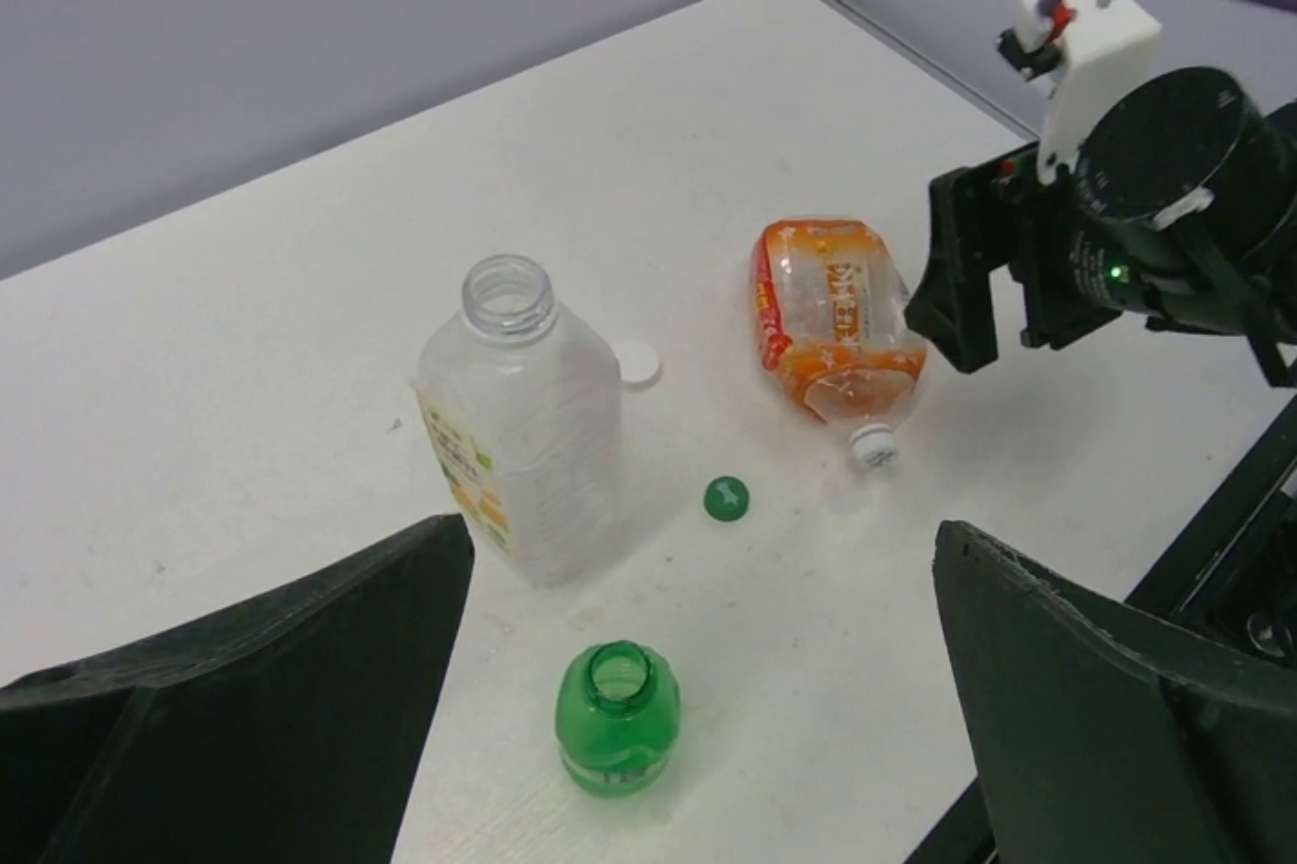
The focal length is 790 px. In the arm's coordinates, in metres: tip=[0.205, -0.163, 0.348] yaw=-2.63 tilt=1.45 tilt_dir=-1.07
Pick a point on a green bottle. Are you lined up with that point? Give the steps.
Green bottle: pixel (615, 708)
Where the gripper would land if it went straight down: (646, 769)
Error right in the image ≈ -0.016 m
Error up in the image ≈ 0.014 m
Image right, in the arm's axes = (cos(yaw), sin(yaw)) = (cos(-2.63), sin(-2.63)) = (-0.872, -0.490)
Image up, in the arm's axes = (-sin(yaw), cos(yaw)) = (0.490, -0.872)
Move = error right × image right + error up × image up = -0.016 × (-0.872, -0.490) + 0.014 × (0.490, -0.872) = (0.021, -0.004) m
Goal = tip + move = (0.205, -0.163) + (0.021, -0.004) = (0.226, -0.167) m
Distance to move = √(0.021² + (-0.004)²) = 0.021 m
Lined up (within 0.02 m)? 0.021 ≥ 0.02, so no
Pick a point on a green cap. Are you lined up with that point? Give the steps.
Green cap: pixel (728, 499)
Where the gripper would land if it went straight down: (646, 769)
Error right in the image ≈ 0.046 m
Error up in the image ≈ 0.185 m
Image right, in the arm's axes = (cos(yaw), sin(yaw)) = (cos(-2.63), sin(-2.63)) = (-0.872, -0.490)
Image up, in the arm's axes = (-sin(yaw), cos(yaw)) = (0.490, -0.872)
Move = error right × image right + error up × image up = 0.046 × (-0.872, -0.490) + 0.185 × (0.490, -0.872) = (0.051, -0.184) m
Goal = tip + move = (0.205, -0.163) + (0.051, -0.184) = (0.256, -0.347) m
Distance to move = √(0.051² + (-0.184)²) = 0.191 m
Lined up (within 0.02 m)? 0.191 ≥ 0.02, so no
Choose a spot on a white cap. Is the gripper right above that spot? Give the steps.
White cap: pixel (874, 444)
Where the gripper would land if it went straight down: (646, 769)
Error right in the image ≈ 0.137 m
Error up in the image ≈ 0.214 m
Image right, in the arm's axes = (cos(yaw), sin(yaw)) = (cos(-2.63), sin(-2.63)) = (-0.872, -0.490)
Image up, in the arm's axes = (-sin(yaw), cos(yaw)) = (0.490, -0.872)
Move = error right × image right + error up × image up = 0.137 × (-0.872, -0.490) + 0.214 × (0.490, -0.872) = (-0.015, -0.254) m
Goal = tip + move = (0.205, -0.163) + (-0.015, -0.254) = (0.190, -0.417) m
Distance to move = √((-0.015)² + (-0.254)²) = 0.254 m
Lined up (within 0.02 m)? 0.254 ≥ 0.02, so no
